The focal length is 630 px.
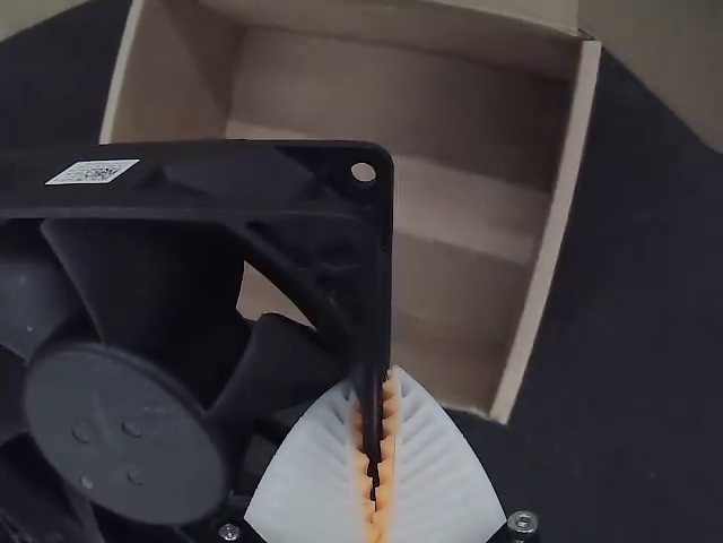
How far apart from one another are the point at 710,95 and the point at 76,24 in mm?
375

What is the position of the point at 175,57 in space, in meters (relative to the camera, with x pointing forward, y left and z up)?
(0.246, 0.086, 0.101)

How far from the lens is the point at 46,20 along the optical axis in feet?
1.11

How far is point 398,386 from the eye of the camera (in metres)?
0.14

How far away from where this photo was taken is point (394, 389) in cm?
13.5

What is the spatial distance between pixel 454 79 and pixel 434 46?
0.02 metres

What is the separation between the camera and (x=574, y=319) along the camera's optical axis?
0.27 meters

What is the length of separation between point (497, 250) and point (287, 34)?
0.15m

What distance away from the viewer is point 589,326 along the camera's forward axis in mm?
268

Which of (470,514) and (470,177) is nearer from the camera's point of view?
(470,514)

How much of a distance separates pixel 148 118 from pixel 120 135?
0.02 metres

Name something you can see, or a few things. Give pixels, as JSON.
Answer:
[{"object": "square black cooling fan", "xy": [170, 339]}]

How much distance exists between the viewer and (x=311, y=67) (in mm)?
287

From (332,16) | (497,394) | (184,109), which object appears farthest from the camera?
(184,109)

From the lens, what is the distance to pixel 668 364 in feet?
0.85

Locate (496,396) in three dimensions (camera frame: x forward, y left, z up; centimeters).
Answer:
(20.3, -4.2, -3.7)

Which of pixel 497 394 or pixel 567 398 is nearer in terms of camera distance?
pixel 497 394

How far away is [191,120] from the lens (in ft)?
0.90
